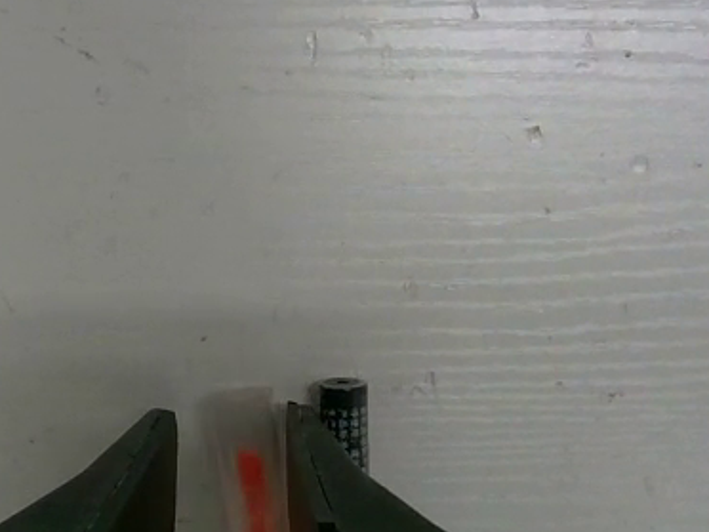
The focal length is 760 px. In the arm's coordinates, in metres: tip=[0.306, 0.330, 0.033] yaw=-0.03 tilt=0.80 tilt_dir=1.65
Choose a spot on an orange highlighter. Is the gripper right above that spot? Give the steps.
Orange highlighter: pixel (239, 416)
Where the gripper would land: (234, 418)
Error right in the image ≈ 0.001 m
Error up in the image ≈ 0.001 m
Image right, in the arm's axes = (cos(yaw), sin(yaw)) = (cos(-0.03), sin(-0.03)) = (1.000, -0.030)
Image up, in the arm's axes = (-sin(yaw), cos(yaw)) = (0.030, 1.000)
Move = error right * image right + error up * image up = 0.001 * (1.000, -0.030) + 0.001 * (0.030, 1.000) = (0.001, 0.001) m
New position = tip + move = (0.306, 0.330) + (0.001, 0.001) = (0.307, 0.331) m
Distance to move = sqrt(0.001^2 + 0.001^2) = 0.001 m
Lined up (within 0.02 m)? 0.001 < 0.02, so yes
